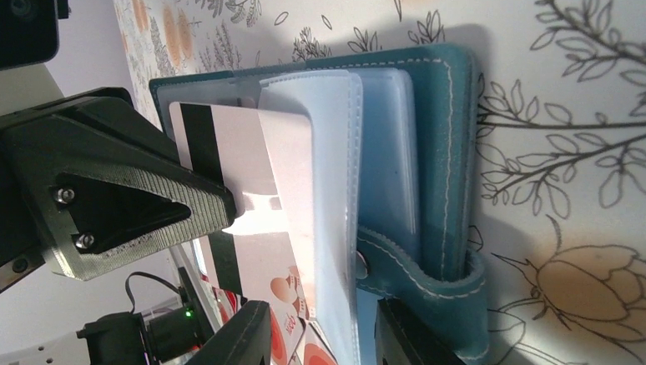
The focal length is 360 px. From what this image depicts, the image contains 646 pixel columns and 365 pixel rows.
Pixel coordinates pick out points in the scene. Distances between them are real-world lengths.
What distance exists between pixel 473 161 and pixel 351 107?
0.027 m

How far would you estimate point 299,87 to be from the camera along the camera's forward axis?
9.0cm

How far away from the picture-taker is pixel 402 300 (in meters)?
0.085

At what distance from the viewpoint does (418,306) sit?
0.080 metres

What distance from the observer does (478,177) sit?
0.231 feet

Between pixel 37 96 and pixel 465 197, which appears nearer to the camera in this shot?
pixel 465 197

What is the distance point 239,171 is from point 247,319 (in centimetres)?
5.8

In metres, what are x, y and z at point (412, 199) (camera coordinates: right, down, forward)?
(0.020, 0.004, 0.078)

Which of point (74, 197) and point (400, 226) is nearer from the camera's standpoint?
point (400, 226)

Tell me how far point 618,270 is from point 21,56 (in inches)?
7.31

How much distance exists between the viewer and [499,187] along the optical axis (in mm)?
67

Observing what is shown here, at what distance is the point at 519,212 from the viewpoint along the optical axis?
0.065 meters

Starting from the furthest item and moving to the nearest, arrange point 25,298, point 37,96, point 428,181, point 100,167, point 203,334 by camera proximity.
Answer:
point 25,298 > point 203,334 > point 37,96 > point 100,167 > point 428,181

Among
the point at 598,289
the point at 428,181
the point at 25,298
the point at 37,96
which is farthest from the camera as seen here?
the point at 25,298

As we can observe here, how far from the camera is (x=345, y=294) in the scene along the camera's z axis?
9.3cm

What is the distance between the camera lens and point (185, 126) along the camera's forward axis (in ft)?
0.423

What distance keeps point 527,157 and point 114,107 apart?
15.4 cm

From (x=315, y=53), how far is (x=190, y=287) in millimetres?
505

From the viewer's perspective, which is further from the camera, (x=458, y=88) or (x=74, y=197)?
(x=74, y=197)

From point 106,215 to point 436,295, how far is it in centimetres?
13.6

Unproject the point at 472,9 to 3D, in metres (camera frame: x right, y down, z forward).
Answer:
(0.026, -0.030, 0.063)

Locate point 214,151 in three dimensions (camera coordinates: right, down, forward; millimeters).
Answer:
(-38, -11, 126)

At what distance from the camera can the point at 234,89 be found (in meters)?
0.130
